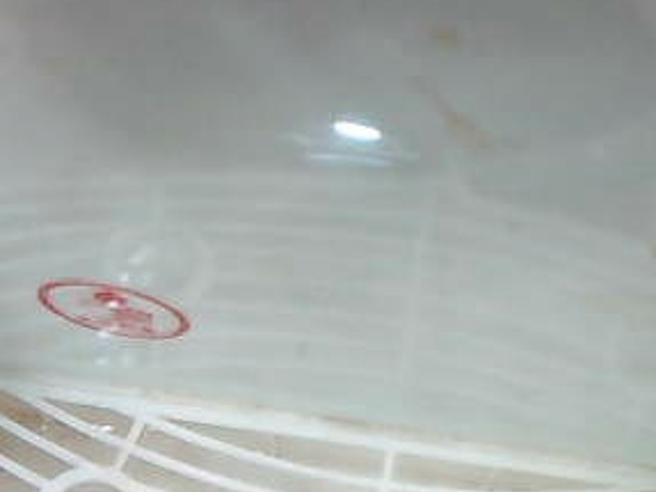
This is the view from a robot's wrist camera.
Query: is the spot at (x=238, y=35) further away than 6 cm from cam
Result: Yes.
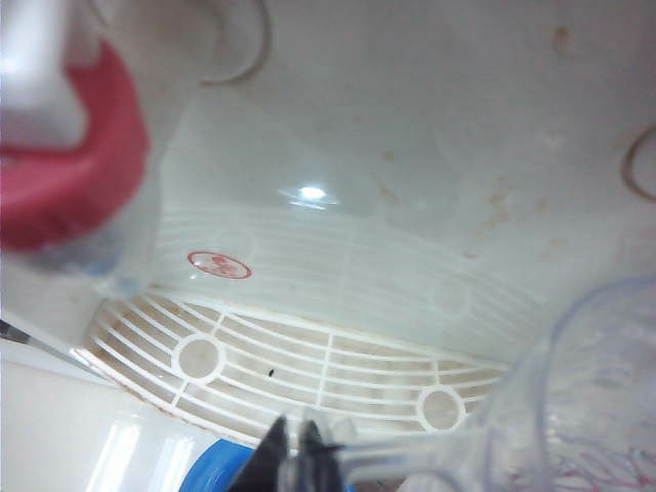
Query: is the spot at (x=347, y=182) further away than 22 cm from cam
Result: No.
